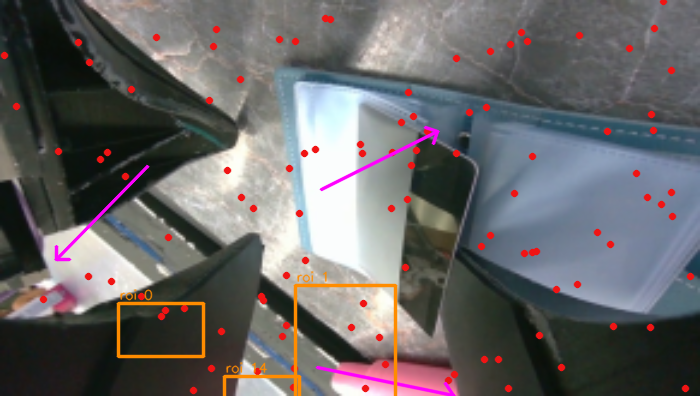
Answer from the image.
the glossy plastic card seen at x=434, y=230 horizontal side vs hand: right
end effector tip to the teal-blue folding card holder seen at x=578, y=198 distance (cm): 8.4
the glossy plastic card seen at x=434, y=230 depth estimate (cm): 11.7
